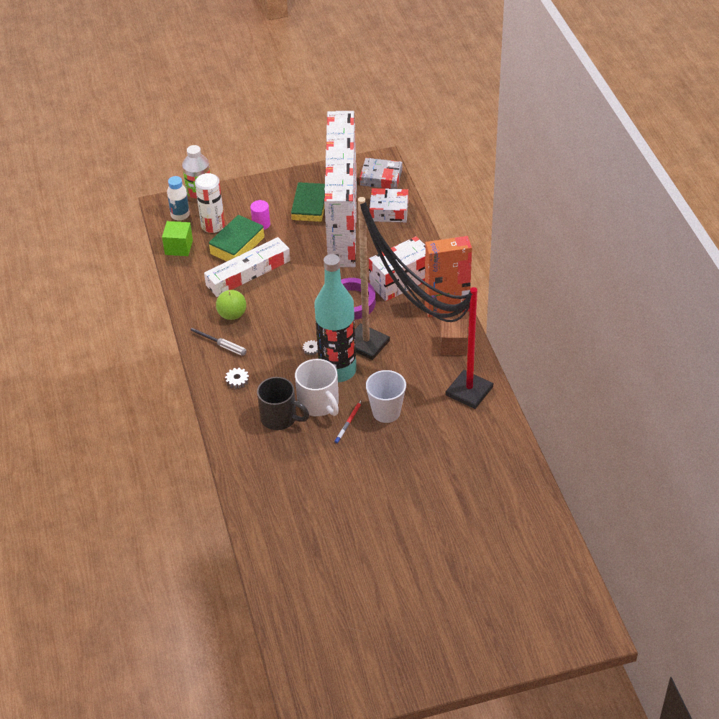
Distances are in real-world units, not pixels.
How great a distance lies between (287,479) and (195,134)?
7.780 feet

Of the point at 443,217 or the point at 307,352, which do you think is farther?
the point at 443,217

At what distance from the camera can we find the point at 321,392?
109.64 inches

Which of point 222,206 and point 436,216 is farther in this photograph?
point 436,216

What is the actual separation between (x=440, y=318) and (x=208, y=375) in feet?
1.626

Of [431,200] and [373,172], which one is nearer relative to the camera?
[373,172]

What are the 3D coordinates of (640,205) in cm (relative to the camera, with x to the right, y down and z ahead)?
(52.4, -28.8, 269.1)

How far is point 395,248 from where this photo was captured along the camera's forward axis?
3.046 meters

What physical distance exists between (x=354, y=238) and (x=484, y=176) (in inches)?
66.21

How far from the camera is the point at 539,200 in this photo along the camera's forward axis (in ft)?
10.729

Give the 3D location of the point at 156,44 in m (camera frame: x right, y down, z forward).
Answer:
(-0.733, -1.135, 5.205)

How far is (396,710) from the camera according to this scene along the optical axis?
2390 mm

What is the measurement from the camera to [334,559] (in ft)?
8.535

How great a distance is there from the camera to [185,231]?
123.56 inches

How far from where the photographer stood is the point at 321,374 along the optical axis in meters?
2.862

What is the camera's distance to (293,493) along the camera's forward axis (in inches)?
106.52

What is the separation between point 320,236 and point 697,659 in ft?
3.944
